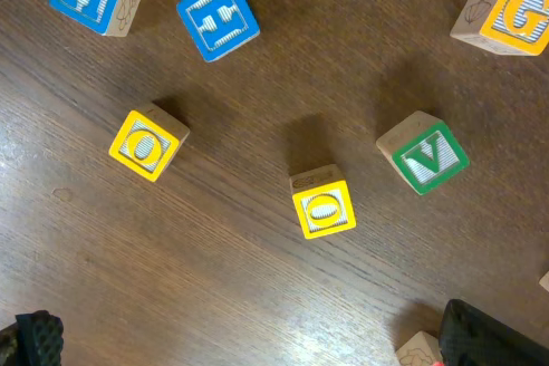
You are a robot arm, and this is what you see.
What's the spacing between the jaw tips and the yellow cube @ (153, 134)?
129 mm.
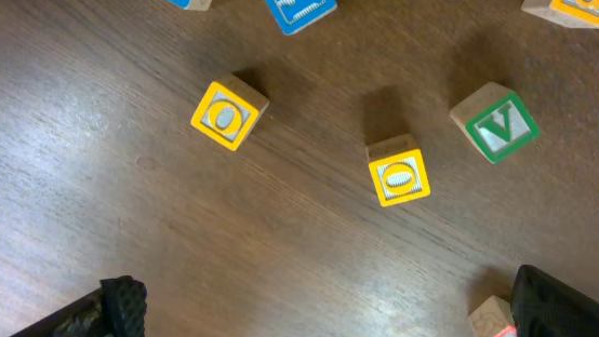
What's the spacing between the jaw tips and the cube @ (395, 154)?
122 mm.
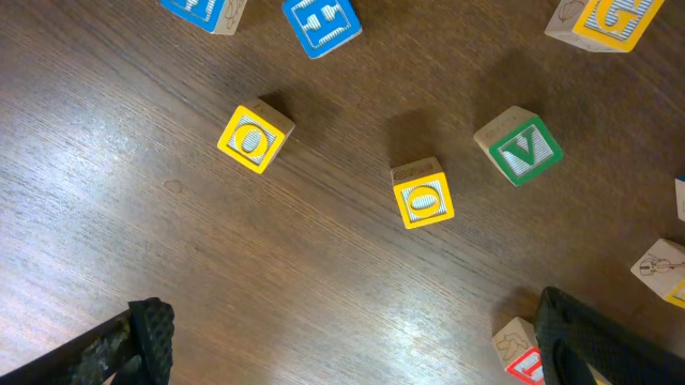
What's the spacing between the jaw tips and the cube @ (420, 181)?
120 mm.
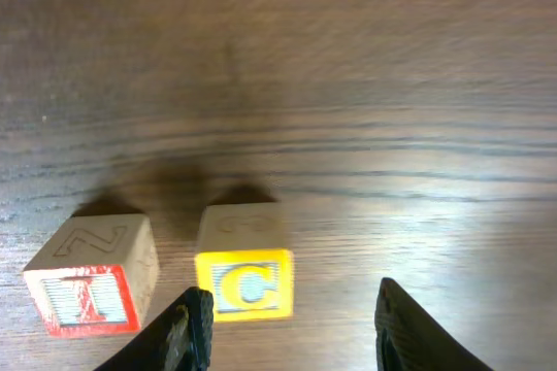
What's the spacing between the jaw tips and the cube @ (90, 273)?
58 mm.
